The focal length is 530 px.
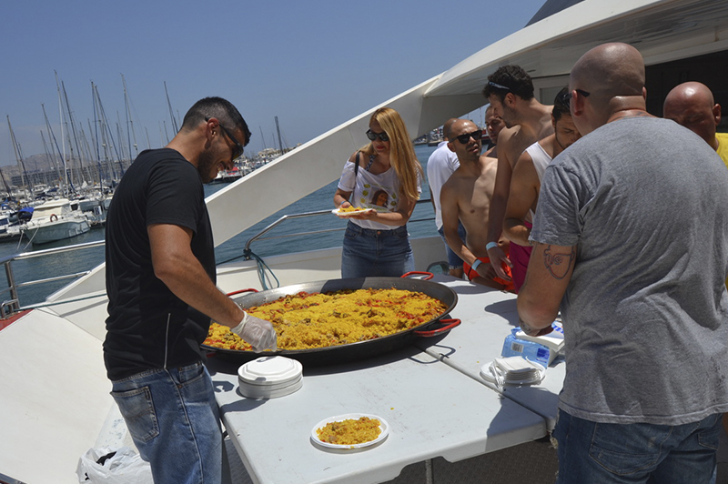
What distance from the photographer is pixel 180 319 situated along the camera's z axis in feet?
6.02

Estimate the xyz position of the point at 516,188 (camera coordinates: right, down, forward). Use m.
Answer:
(0.79, -0.27, 2.73)

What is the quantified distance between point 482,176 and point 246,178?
3.43 m

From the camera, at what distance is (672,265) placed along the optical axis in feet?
4.05

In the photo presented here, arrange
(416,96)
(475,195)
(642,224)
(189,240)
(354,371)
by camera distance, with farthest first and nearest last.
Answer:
(416,96), (475,195), (354,371), (189,240), (642,224)

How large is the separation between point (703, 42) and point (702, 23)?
124 cm

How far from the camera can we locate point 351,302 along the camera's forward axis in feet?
9.30

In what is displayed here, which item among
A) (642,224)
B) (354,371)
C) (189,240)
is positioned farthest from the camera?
(354,371)

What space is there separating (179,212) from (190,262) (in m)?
0.16

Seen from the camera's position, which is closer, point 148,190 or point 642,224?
point 642,224

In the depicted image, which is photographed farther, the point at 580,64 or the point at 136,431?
the point at 136,431

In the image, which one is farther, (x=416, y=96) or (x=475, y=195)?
(x=416, y=96)

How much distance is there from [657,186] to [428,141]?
1030cm

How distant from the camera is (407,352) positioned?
7.81ft

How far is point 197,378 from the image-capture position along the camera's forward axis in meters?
1.87

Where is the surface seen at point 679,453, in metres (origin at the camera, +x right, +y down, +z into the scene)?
(0.81, 0.54, 1.36)

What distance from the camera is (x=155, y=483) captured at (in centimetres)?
188

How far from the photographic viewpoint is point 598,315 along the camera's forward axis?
130 centimetres

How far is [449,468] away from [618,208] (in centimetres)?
134

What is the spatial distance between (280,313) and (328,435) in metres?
1.15

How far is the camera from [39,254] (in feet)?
16.8

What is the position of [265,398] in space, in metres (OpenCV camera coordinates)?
(-0.37, 0.59, 2.00)

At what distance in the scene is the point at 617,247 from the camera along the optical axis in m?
1.25
